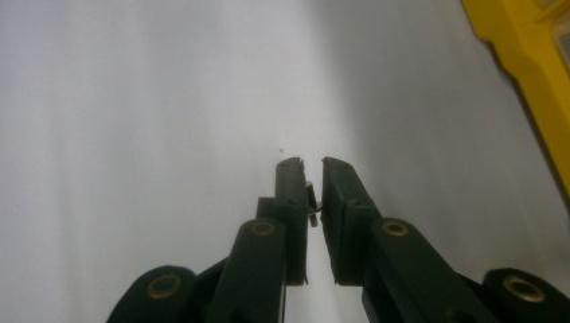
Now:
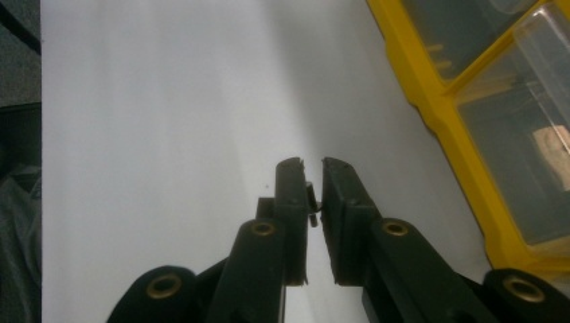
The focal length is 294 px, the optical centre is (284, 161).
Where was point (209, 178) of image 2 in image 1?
[207, 141]
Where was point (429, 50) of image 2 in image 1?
out of view
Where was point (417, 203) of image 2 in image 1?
[484, 175]
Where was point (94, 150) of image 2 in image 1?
[58, 104]
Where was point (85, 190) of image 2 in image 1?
[49, 157]
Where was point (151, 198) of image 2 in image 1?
[133, 168]
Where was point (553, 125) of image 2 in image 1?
out of view
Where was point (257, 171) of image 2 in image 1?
[270, 132]
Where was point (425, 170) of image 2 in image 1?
[496, 130]
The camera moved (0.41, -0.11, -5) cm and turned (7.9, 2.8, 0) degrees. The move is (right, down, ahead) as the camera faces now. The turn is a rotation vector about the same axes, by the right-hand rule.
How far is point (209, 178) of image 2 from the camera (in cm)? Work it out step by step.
In image 1: (207, 141)
Lens distortion: small
Without the rotation = (207, 141) rotated by (-7.9, -2.8, 0) degrees = (191, 182)
Shift in x = 191 - 209 = -18 px
Pixels from centre = 191 - 284 = -93 px
Depth = (focal length * move right - pixels from centre * move ahead) / shift = (294 * 0.41 - (-93) * (-5)) / (-18) = (120.54 - 465) / (-18) = -344.46 / (-18) = 19.1 cm
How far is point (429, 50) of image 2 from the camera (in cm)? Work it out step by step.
In image 1: out of view, so can't triangulate
Estimated depth: about 21.4 cm
